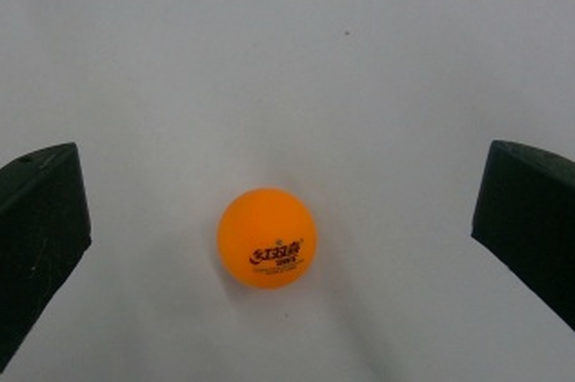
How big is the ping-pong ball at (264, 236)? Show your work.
Actual size ≈ 3.8 cm
Edges: (231, 203), (302, 274)
Size in pixels = √((302 - 231)² + (274 - 203)²) = 100 px
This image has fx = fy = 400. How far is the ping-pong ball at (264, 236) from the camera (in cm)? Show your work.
Distance from the camera = focal length × actual size / size in pixels = 400 × 3.8 / 100 = 15.2 cm
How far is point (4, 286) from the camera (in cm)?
6.1
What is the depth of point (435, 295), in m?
0.171
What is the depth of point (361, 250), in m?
0.178
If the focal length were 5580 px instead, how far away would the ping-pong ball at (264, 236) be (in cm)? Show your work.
Distance from the camera = focal length × actual size / size in pixels = 5580 × 3.8 / 100 = 212.0 cm
